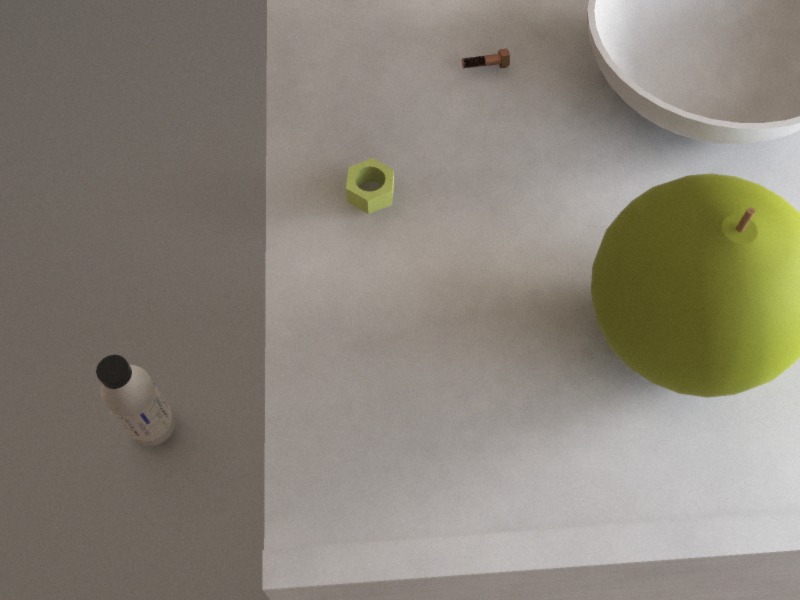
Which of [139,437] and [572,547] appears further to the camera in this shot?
[139,437]

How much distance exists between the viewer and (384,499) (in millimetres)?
306

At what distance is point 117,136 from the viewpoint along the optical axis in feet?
3.724

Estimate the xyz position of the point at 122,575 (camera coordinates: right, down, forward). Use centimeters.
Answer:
(-28.0, 27.8, 86.4)

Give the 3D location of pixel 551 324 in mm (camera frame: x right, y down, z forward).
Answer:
(60, 10, 340)

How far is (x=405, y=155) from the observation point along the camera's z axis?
1.247 ft

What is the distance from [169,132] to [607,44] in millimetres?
854

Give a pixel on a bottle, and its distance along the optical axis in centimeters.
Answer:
[135,401], 83.7 centimeters

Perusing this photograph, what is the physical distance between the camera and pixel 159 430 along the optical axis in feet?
2.977

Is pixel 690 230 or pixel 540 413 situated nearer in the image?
pixel 690 230

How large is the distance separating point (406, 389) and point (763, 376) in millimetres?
126

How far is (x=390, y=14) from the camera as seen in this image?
0.422 meters

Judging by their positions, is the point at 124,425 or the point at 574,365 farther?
the point at 124,425

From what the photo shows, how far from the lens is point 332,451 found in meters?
0.315

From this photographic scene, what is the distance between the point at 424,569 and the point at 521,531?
0.036 metres

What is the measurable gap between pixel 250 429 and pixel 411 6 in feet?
2.009

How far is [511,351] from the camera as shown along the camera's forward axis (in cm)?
33.4

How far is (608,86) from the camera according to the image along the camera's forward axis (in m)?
0.399
